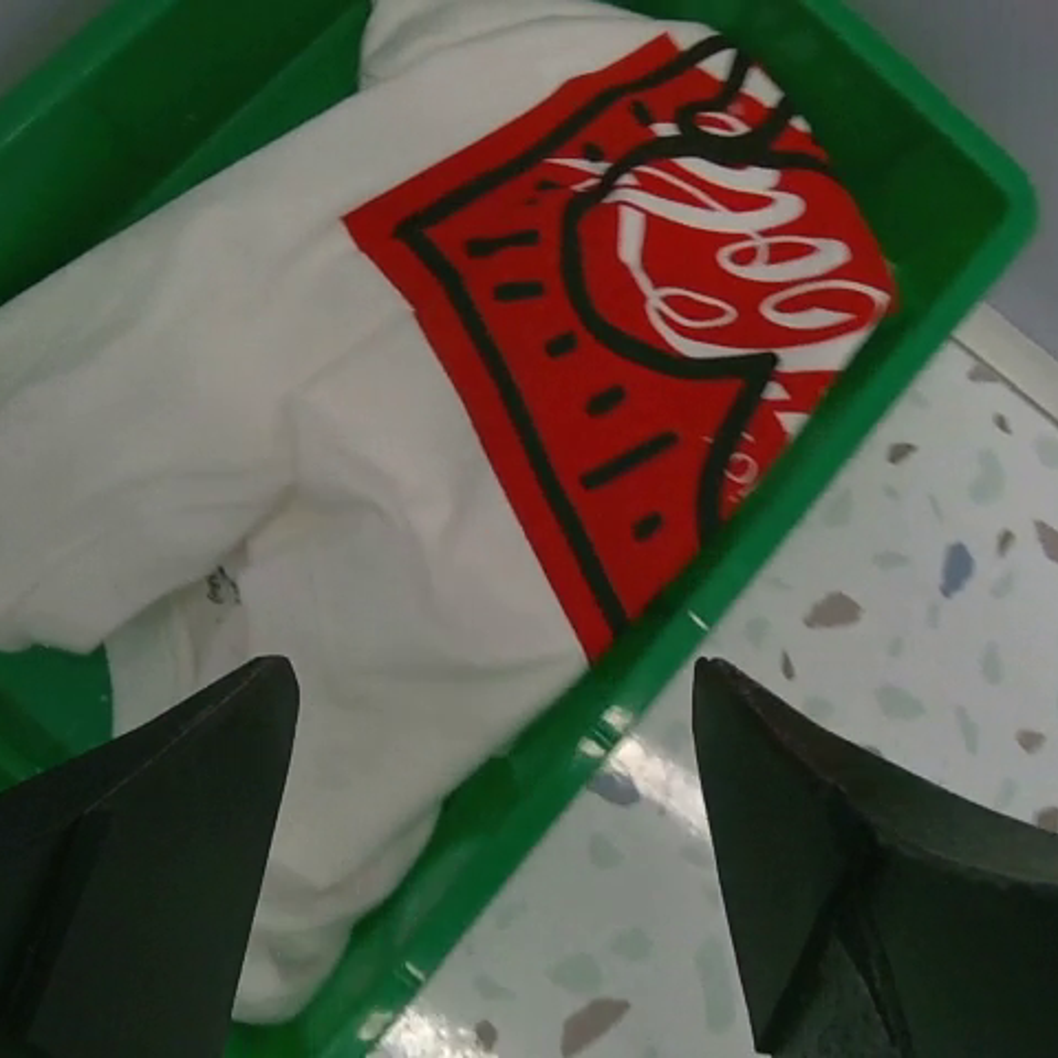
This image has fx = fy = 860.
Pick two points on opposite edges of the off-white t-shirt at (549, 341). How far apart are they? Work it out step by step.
True size ~ 28.8 cm
Endpoints: (114, 676), (812, 141)
Apparent size = sqrt((812 - 114)**2 + (676 - 141)**2) = 879 px
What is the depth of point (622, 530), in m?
0.254
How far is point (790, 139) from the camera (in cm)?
28.6
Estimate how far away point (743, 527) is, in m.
0.254
